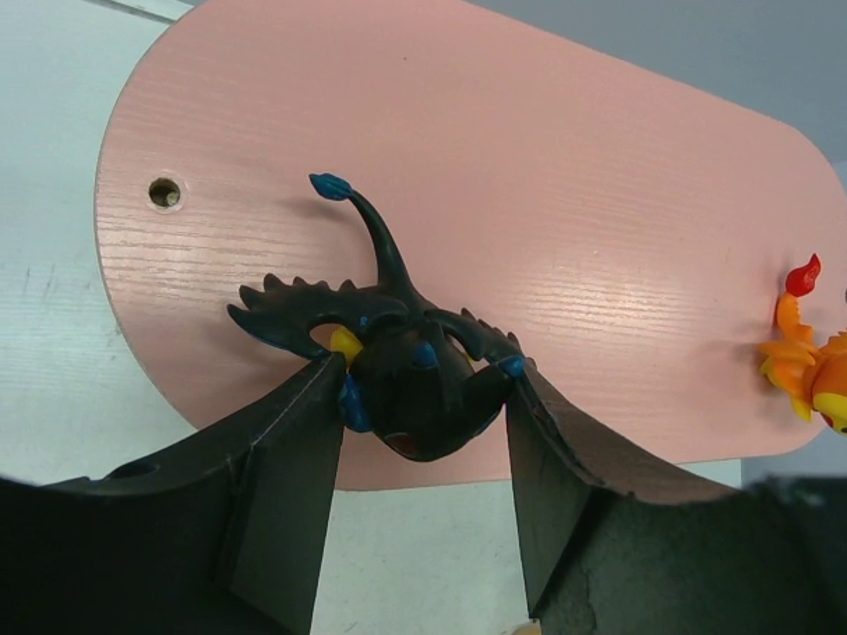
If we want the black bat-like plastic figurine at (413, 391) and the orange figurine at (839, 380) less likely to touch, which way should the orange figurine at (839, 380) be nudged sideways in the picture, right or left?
right
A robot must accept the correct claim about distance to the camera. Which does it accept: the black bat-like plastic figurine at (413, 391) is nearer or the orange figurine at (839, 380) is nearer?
the black bat-like plastic figurine is nearer
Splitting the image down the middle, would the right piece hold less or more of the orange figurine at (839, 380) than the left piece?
more
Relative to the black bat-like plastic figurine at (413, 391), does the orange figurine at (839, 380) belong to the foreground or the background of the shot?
the background
